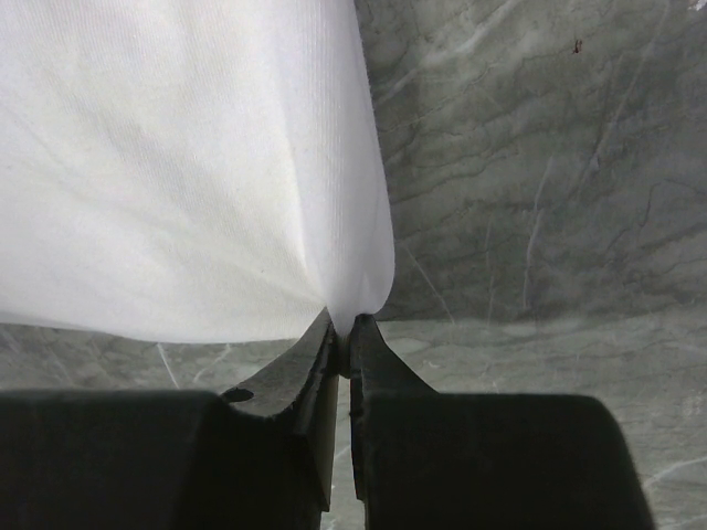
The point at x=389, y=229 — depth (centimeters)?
12.5 centimeters.

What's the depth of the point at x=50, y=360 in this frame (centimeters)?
24.2 centimeters.

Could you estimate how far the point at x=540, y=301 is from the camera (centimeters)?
13.0 centimeters.

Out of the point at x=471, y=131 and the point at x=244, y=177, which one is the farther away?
The point at x=244, y=177.

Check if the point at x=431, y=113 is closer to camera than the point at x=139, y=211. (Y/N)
Y.

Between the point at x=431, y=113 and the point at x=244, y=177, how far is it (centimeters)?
5.7 centimeters.

